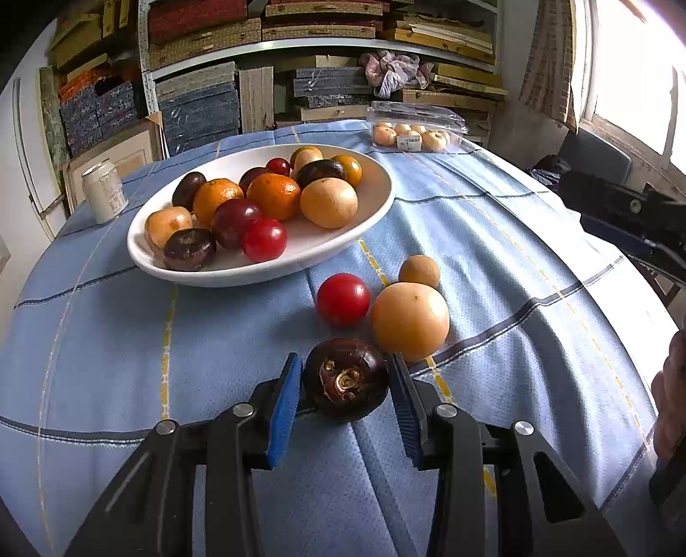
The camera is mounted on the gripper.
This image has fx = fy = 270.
I want to know how far the big pale orange fruit at (x=410, y=323) is from the camera.
A. 75 mm B. 131 mm
=> B
camera to the dark brown fruit at (x=346, y=382) distance pls
A. 72 mm B. 31 mm C. 110 mm D. 47 mm
=> C
Check the photo: how much farther is the white oval bowl at (x=370, y=200) than the small tan fruit at (x=419, y=271)?
A. 126 mm B. 65 mm
=> B
how far away is the dark brown fruit at (x=346, y=382) from the white oval bowl at (x=370, y=200)
A. 168 mm B. 67 mm C. 106 mm
=> A
When you look at this photo, can you tell me which of the two, pixel (x=329, y=375) or the worktop at (x=496, y=239), is positioned farther away from the camera that took it?
A. the worktop at (x=496, y=239) B. pixel (x=329, y=375)
=> A
Tell me whether pixel (x=203, y=193) is closer to the camera than the red fruit at (x=343, y=299).
A. Yes B. No
=> B
Next, the distance between the big pale orange fruit at (x=410, y=323) and the small tan fruit at (x=419, y=271).
A. 78 mm B. 46 mm
=> B
